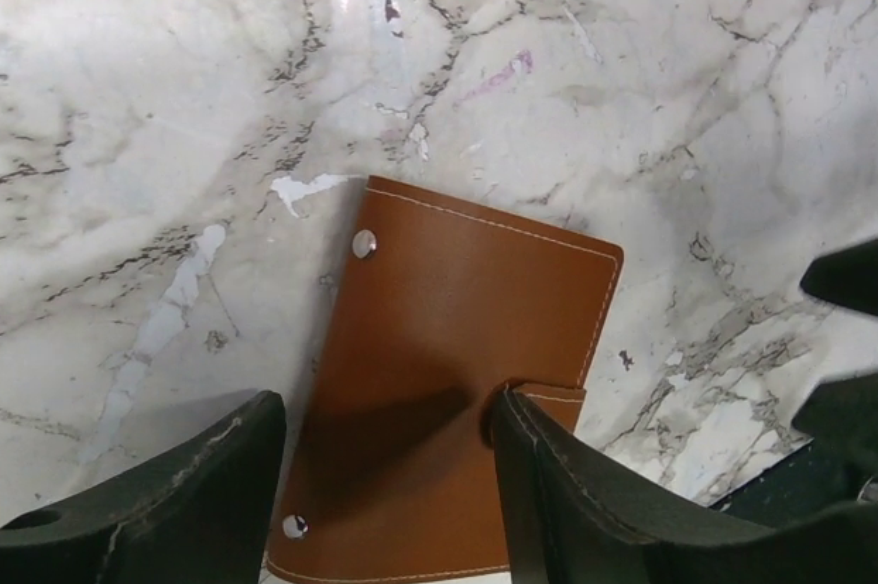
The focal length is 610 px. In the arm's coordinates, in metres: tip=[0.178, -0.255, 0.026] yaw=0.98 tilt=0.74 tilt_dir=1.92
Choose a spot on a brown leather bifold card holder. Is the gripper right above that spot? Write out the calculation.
Brown leather bifold card holder: pixel (473, 299)
Where the gripper would land: (380, 396)
Error right in the picture ≈ 0.025 m
Error up in the picture ≈ 0.023 m
Picture right, in the arm's axes = (cos(yaw), sin(yaw)) = (cos(0.98), sin(0.98)) = (0.557, 0.830)
Picture up, in the arm's axes = (-sin(yaw), cos(yaw)) = (-0.830, 0.557)
Move = error right × picture right + error up × picture up = 0.025 × (0.557, 0.830) + 0.023 × (-0.830, 0.557) = (-0.005, 0.034) m
Target = tip + move = (0.178, -0.255) + (-0.005, 0.034) = (0.173, -0.221) m
Length of the move = √((-0.005)² + 0.034²) = 0.034 m
Lined up (within 0.02 m)? 0.034 ≥ 0.02, so no
